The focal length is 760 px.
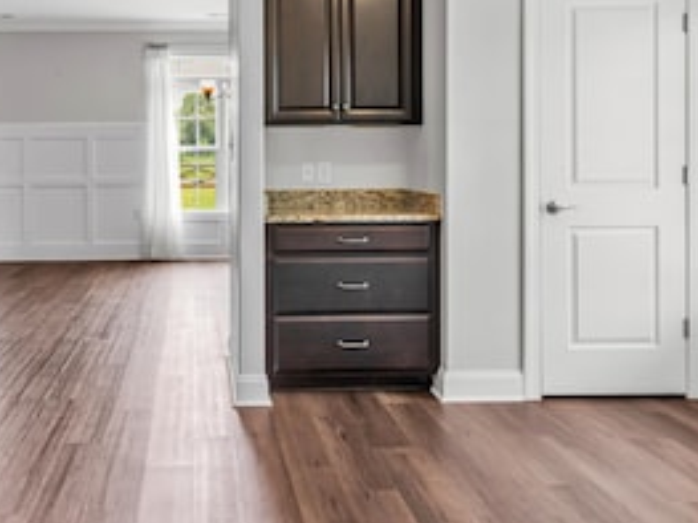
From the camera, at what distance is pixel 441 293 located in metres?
3.88

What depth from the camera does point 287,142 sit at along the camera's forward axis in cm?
414

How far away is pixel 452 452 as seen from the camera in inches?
128

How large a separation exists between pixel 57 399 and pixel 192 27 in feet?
17.8

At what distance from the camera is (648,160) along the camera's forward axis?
12.6 feet

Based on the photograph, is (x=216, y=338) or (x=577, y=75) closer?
(x=577, y=75)

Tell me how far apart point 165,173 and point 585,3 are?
17.2 feet

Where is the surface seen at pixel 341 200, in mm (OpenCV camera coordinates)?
(-68, -349, 4233)

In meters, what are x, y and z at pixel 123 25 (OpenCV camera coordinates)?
(-2.47, -2.57, 7.74)

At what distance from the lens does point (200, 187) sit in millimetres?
8283

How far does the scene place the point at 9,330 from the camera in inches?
194

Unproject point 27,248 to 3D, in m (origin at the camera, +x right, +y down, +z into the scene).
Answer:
(-3.49, -0.13, 7.81)

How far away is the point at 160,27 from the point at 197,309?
371cm

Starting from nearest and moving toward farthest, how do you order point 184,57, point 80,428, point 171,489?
point 171,489 < point 80,428 < point 184,57

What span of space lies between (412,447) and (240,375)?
866 mm

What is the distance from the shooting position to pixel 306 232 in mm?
3794

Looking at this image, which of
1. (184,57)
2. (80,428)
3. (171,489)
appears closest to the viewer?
(171,489)

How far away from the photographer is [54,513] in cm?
251

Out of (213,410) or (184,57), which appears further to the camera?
(184,57)

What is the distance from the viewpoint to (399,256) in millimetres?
3865

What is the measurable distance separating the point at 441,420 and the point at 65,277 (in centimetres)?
465

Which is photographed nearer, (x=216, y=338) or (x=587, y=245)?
(x=587, y=245)

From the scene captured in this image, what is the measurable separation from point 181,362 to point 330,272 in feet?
3.70
